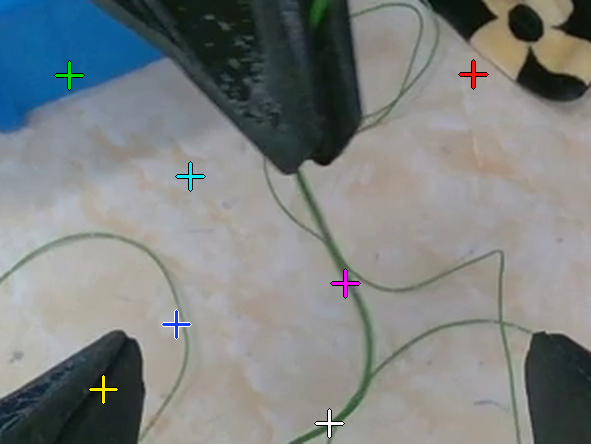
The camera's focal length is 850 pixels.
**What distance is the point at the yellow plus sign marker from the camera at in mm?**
About 124 millimeters from the camera.

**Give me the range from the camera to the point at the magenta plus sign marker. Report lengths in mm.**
I'd say 489 millimeters.

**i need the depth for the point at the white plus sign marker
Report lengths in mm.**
460 millimeters from the camera.

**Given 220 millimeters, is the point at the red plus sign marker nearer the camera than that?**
No.

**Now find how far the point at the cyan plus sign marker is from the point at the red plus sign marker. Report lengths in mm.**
Estimated: 190 millimeters.

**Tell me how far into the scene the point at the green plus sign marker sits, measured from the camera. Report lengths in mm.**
I'd say 507 millimeters.

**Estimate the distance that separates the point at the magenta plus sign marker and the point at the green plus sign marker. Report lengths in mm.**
About 200 millimeters.

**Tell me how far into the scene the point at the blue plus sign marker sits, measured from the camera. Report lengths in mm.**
480 millimeters, roughly.

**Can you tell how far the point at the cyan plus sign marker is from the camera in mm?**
512 millimeters or so.

